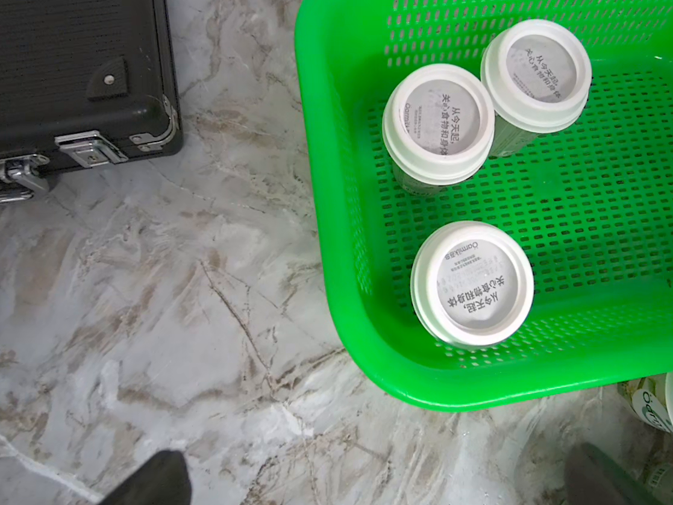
distance from the surface at (505, 161) to the bench at (210, 331): 26 centimeters.
distance the basket at (492, 382) to the surface at (471, 197): 15 centimeters.
the bench at (210, 331) camera distance: 30 centimeters.
distance from camera to the surface at (670, 204): 31 centimeters.
3D dist the surface at (319, 61) to the surface at (175, 293): 18 centimeters.
the surface at (319, 61)-to-surface at (85, 432) depth gap: 6 centimeters.
the basket at (492, 382) range from camera: 20 centimeters.
